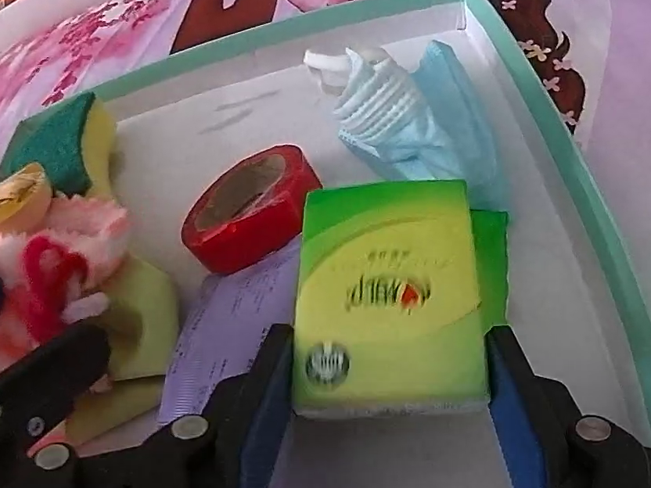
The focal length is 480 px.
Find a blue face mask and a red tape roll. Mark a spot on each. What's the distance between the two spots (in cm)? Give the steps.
Blue face mask: pixel (418, 126), depth ≈ 13.6 cm
Red tape roll: pixel (249, 213), depth ≈ 16.1 cm
Difference across the image ≈ 6.1 cm
Depth difference = 16.1 - 13.6 = 2.5 cm
Straight-line distance = √(difference across the image² + depth difference²) = √(6.1² + 2.5²) = 6.6 cm
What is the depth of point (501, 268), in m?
0.143
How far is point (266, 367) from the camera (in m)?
0.098
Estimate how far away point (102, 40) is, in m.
0.342
